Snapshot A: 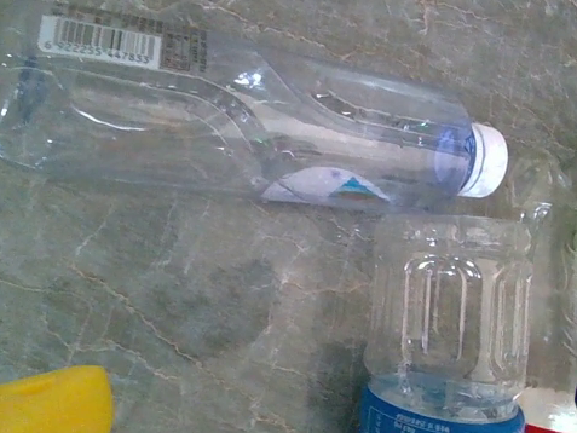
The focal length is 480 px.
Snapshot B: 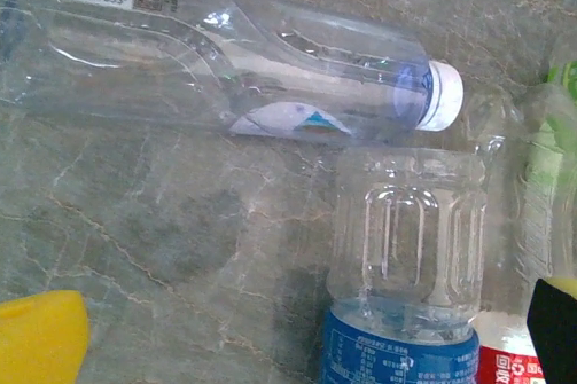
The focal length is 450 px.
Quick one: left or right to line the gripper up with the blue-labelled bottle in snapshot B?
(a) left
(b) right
b
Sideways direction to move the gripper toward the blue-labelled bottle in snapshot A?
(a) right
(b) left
a
